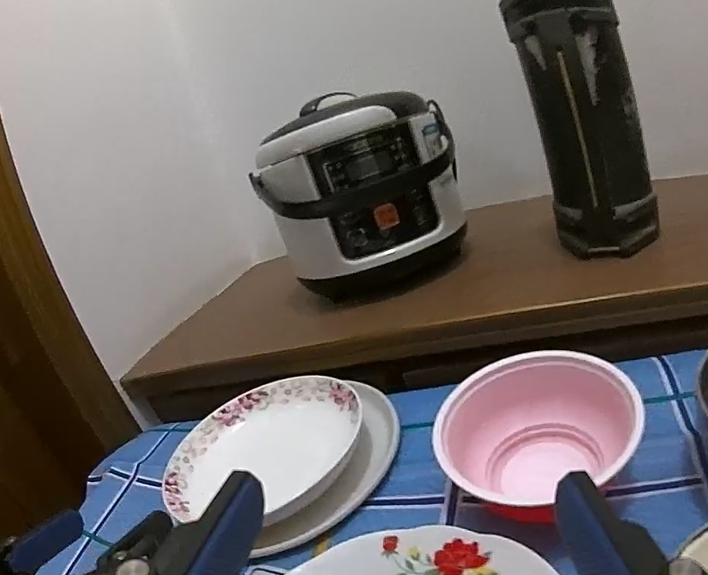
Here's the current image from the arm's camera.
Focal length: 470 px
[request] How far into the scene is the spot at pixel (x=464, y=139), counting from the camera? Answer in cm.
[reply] 70.3
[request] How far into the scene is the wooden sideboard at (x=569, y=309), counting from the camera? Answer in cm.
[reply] 34.5
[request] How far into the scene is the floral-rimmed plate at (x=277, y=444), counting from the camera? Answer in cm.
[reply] 37.1
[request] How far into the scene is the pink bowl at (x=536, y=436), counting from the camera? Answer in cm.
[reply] 27.3
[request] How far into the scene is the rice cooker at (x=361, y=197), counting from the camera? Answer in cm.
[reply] 44.3
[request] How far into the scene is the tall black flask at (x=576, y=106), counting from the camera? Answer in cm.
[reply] 34.5
